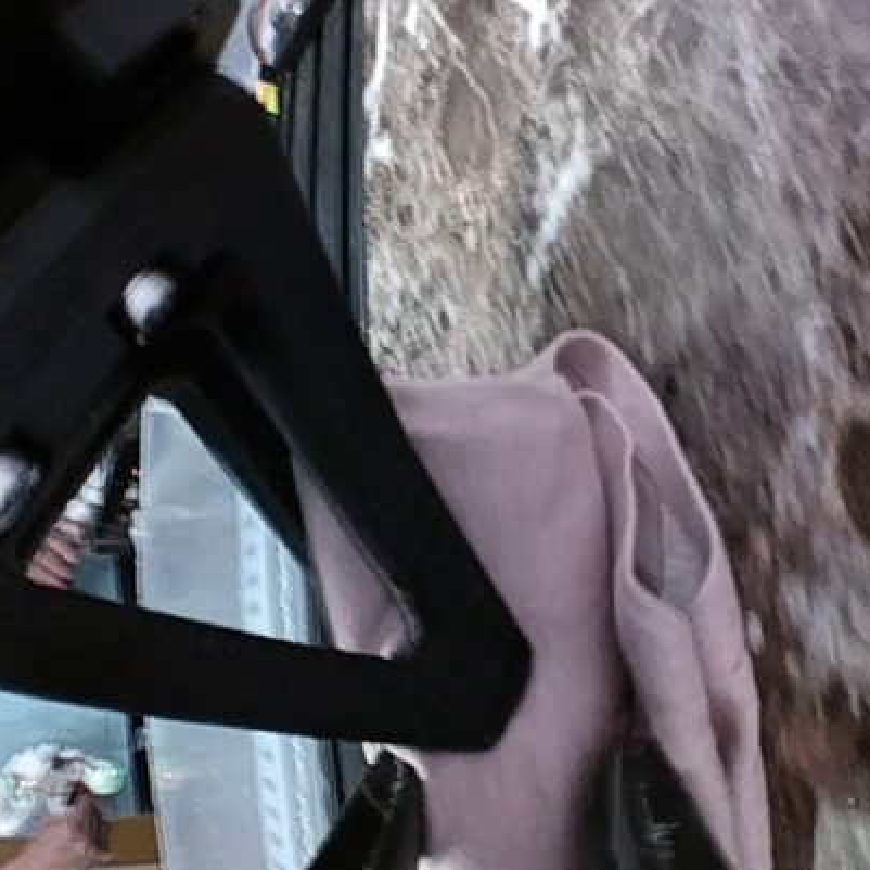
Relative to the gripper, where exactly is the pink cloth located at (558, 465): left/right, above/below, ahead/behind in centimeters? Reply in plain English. The move that takes the tool tip to the pink cloth located at (558, 465), in its own frame, is 0.5 centimeters to the right, 4.3 centimeters up and 2.2 centimeters forward.
